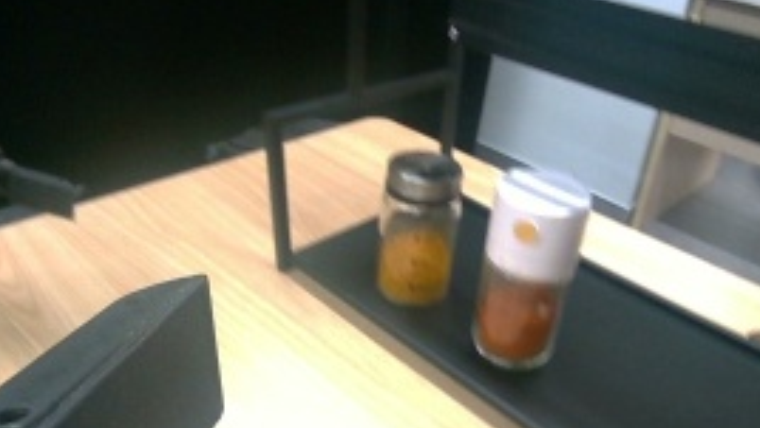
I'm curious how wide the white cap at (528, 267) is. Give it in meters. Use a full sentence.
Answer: The breadth of the white cap at (528, 267) is about 0.054 meters.
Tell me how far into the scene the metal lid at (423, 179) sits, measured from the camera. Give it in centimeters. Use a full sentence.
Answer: The metal lid at (423, 179) is at a depth of 41.6 centimeters.
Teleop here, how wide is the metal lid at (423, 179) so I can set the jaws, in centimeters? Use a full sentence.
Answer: The metal lid at (423, 179) measures 5.0 centimeters across.
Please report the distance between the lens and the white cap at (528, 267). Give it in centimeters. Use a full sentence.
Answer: The white cap at (528, 267) appears at a camera distance of 35.6 centimeters.
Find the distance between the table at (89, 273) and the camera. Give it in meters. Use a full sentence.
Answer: In this image, the depth of the table at (89, 273) is roughly 0.512 meters.
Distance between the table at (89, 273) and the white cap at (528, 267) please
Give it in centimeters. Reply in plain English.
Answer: Straight-line distance, the table at (89, 273) to the white cap at (528, 267): 38.0 centimeters.
